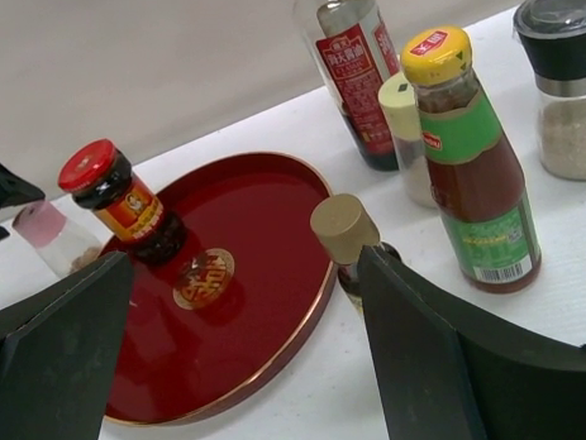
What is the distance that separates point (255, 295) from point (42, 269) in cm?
36.5

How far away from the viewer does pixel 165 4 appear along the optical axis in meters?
0.58

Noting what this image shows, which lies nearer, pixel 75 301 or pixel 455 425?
pixel 455 425

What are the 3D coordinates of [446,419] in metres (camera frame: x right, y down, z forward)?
(0.025, 0.032, 0.084)

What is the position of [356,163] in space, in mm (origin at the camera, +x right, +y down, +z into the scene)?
(63, -57, 506)

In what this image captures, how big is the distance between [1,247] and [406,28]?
673 millimetres

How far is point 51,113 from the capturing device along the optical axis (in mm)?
693

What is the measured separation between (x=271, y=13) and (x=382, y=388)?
548 millimetres

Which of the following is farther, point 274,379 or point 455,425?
point 274,379

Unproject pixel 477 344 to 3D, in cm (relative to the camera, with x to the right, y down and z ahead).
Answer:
(2.8, 1.9, 7.8)

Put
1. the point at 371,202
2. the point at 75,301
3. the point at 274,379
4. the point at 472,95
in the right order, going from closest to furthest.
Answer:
the point at 75,301 → the point at 472,95 → the point at 274,379 → the point at 371,202

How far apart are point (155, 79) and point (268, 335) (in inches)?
16.21

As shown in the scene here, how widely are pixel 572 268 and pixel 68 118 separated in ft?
2.14

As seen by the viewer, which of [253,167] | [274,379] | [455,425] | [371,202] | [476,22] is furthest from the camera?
[476,22]

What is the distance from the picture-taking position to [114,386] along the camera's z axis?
1.470ft

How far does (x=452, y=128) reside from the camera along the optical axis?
10.15 inches

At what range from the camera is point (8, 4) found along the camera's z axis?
570 millimetres

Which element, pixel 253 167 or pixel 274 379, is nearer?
pixel 274 379

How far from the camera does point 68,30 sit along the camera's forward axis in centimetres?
59.9

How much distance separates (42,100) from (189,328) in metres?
0.44

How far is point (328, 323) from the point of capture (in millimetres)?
399

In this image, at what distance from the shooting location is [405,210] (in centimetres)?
43.8

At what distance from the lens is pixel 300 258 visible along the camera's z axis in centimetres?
45.0
